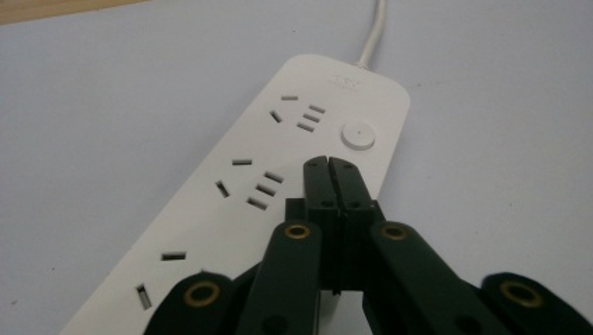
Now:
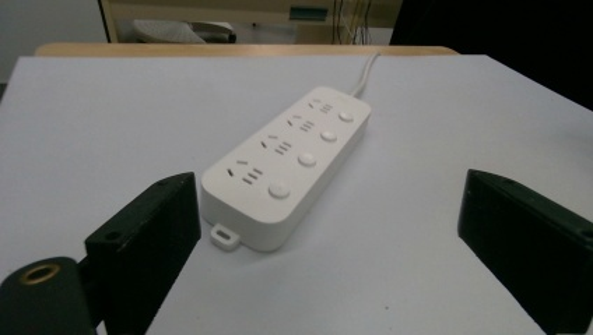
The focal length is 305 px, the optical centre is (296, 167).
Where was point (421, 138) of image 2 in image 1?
[504, 129]
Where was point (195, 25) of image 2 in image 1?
out of view
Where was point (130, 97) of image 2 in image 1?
out of view
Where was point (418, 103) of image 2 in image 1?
[482, 45]
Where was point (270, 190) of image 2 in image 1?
out of view
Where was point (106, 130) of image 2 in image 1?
out of view
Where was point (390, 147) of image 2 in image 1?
[450, 165]
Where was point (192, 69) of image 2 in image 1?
[61, 43]
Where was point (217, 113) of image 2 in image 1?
[95, 148]
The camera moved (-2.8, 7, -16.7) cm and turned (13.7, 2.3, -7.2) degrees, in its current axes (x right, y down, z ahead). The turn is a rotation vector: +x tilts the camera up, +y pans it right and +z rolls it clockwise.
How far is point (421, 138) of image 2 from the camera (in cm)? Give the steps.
Same point in image 1: (504, 129)
Lens distortion: small
With the camera's turn undone = (504, 129) rotated by (-13.7, -2.3, 7.2) degrees = (487, 227)
Disparity in y = 227 - 138 = 89 px
Pixels from centre = 227 - 167 = 60 px
Depth = (focal length × move down - pixels from centre × move ahead) / disparity = (305 × 7 - 60 × (-16.7)) / 89 = (2135 - (-1002)) / 89 = 3137 / 89 = 35.2 cm
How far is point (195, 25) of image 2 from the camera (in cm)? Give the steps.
Same point in image 1: out of view, so can't triangulate
Depth by eye ≈ 196.9 cm
